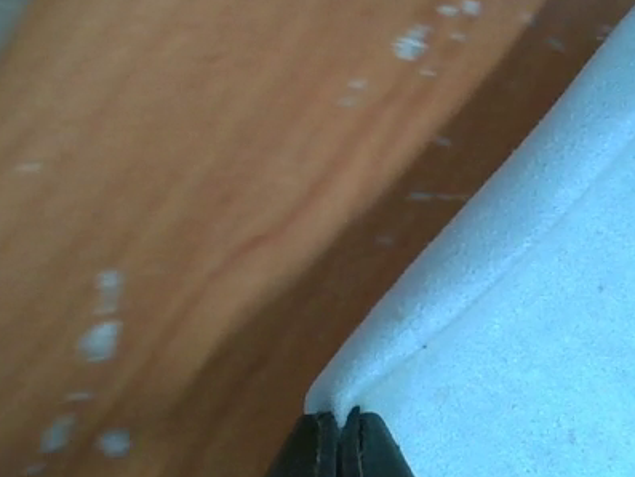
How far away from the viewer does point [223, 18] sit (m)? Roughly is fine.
Maybe 0.12 meters.
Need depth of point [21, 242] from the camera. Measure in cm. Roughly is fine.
I'd say 11 centimeters.
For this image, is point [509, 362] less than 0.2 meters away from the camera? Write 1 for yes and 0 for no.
1
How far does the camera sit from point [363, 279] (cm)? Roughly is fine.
Roughly 12 centimeters.
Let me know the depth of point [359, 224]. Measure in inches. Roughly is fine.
Close to 5 inches.
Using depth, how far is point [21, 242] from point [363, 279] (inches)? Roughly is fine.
2 inches
